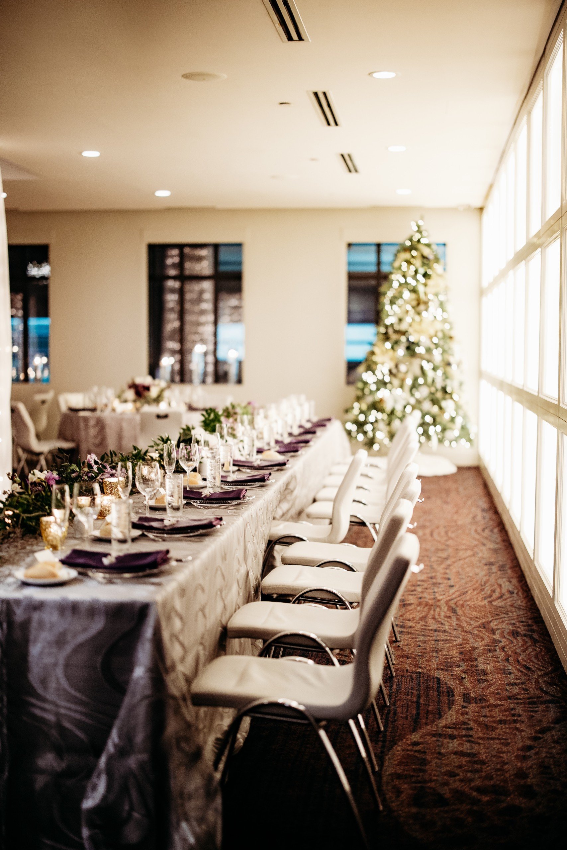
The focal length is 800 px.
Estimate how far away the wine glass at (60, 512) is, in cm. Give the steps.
Edge pixels: (60, 484), (60, 548)
True span ≈ 19.6 cm
Span in the image = 548 - 484 = 64 px
Distance = focal length × true span / span in the image = 800 × 19.6 / 64 = 245.0 cm
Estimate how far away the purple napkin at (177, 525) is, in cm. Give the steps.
Edge pixels: (132, 524), (221, 524)
True span ≈ 31.2 cm
Span in the image = 221 - 132 = 89 px
Distance = focal length × true span / span in the image = 800 × 31.2 / 89 = 280.4 cm
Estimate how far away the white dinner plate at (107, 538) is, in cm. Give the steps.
Edge pixels: (89, 536), (141, 535)
True span ≈ 17.2 cm
Span in the image = √((141 - 89)² + (536 - 535)²) = 52 px
Distance = focal length × true span / span in the image = 800 × 17.2 / 52 = 264.6 cm
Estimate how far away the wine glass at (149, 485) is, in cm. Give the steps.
Edge pixels: (148, 461), (148, 515)
True span ≈ 19.8 cm
Span in the image = 515 - 461 = 54 px
Distance = focal length × true span / span in the image = 800 × 19.8 / 54 = 293.3 cm
